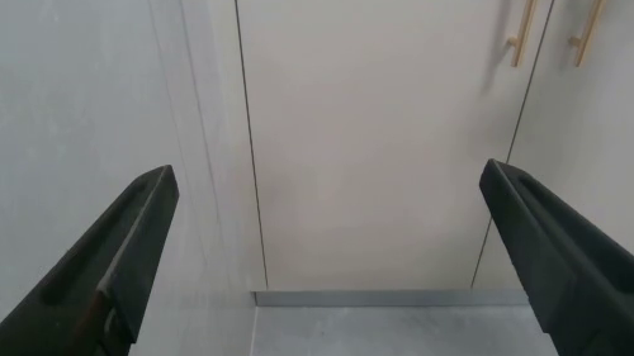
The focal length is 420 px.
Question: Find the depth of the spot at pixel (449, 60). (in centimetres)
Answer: 59.1 cm.

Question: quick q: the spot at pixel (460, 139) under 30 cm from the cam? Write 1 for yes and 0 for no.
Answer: 0

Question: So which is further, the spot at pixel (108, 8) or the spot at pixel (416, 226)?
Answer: The spot at pixel (416, 226).

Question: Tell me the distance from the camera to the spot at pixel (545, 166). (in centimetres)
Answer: 69.7 cm.

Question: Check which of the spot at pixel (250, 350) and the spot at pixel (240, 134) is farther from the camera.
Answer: The spot at pixel (250, 350).

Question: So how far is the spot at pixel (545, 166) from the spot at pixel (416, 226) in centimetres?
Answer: 23.2 cm.

